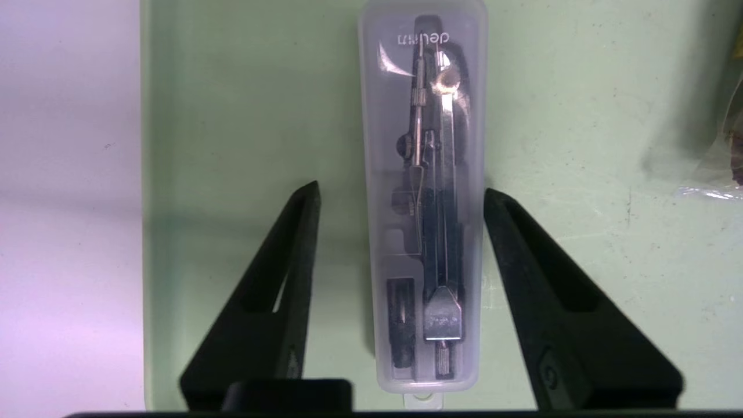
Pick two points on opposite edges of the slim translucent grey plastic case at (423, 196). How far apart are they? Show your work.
Actual size: about 3.8 cm
Edge pixels: (367, 196), (482, 196)
Apparent size = 482 - 367 = 115 px
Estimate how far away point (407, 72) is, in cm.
11.4
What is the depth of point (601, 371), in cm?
7.1
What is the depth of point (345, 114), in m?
0.120
